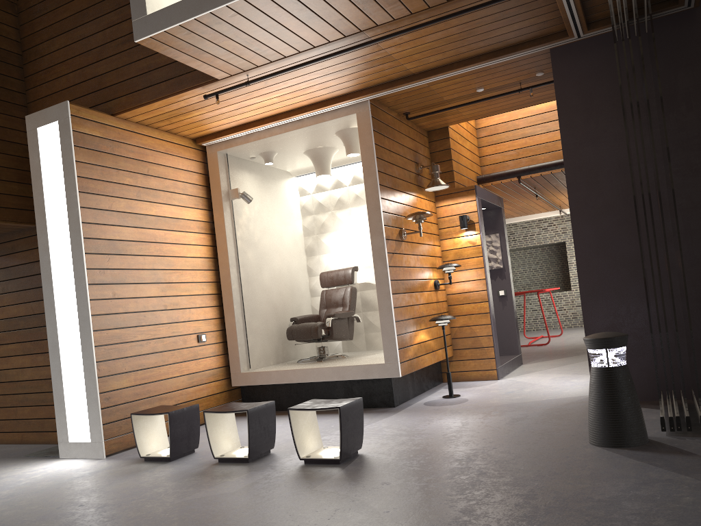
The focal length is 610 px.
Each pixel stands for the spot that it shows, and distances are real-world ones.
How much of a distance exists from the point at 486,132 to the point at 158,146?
4565 mm

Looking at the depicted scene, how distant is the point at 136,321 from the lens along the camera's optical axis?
563 cm

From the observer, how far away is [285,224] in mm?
7784

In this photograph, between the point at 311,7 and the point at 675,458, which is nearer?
the point at 675,458

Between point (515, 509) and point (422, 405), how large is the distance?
3140mm

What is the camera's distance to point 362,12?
4218 mm

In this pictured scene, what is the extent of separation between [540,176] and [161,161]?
4.95 metres

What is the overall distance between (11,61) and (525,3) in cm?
498

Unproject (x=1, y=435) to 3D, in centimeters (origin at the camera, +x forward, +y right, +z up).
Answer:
(653, -376, -154)

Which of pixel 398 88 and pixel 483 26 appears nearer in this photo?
pixel 483 26

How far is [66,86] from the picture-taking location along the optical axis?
19.4 feet

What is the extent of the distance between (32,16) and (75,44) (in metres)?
0.73

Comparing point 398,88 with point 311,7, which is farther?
point 398,88

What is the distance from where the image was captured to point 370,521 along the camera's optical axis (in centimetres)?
292

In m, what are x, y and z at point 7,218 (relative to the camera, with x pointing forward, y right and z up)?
(5.87, -3.32, 0.72)

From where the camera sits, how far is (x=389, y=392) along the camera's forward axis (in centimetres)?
606

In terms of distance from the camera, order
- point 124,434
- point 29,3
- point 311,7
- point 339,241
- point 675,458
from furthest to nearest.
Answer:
point 339,241, point 29,3, point 124,434, point 311,7, point 675,458

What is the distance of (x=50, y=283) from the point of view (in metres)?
5.38

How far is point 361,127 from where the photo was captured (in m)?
5.91

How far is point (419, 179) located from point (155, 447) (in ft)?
13.2

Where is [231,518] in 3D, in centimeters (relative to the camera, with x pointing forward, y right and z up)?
(321, -63, -119)

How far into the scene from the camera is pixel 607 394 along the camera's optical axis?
3.75 metres

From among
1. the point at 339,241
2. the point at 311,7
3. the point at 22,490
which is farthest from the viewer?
the point at 339,241
